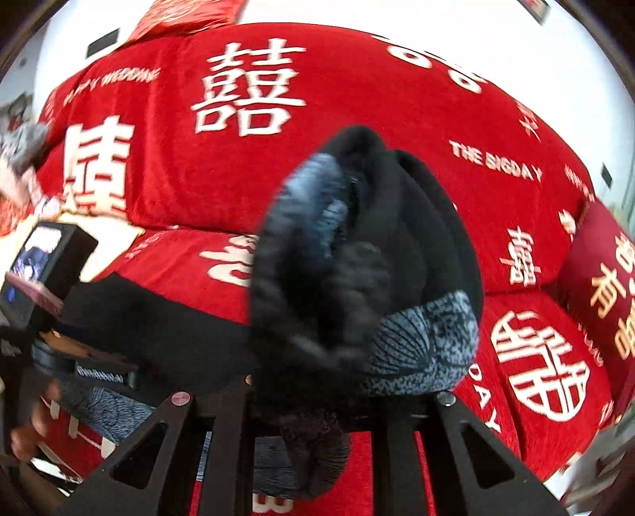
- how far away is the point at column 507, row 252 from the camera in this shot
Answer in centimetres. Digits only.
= 45.8
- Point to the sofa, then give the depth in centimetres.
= column 357, row 99, 40.5 centimetres
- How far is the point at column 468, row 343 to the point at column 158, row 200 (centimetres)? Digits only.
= 60.6
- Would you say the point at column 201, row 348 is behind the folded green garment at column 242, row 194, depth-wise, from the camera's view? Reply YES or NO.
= No folded green garment visible.
